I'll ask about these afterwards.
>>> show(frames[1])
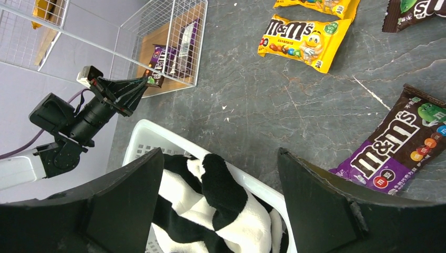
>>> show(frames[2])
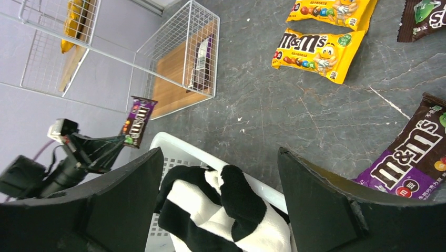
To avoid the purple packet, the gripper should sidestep right.
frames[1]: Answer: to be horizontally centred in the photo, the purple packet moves left.
